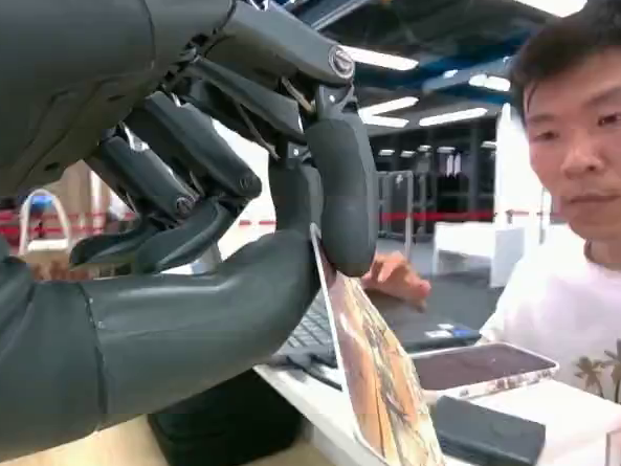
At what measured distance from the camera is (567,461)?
0.314 metres

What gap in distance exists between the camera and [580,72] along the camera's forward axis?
43.7 cm

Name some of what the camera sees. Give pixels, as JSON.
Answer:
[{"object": "thin brown patterned card", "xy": [381, 380]}]

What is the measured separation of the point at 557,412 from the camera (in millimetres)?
338

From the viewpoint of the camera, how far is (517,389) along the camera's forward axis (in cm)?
37.8

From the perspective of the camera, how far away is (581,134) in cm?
45.0

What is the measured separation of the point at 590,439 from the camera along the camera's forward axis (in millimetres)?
325

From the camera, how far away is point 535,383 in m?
0.388

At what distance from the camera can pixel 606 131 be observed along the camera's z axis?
439mm
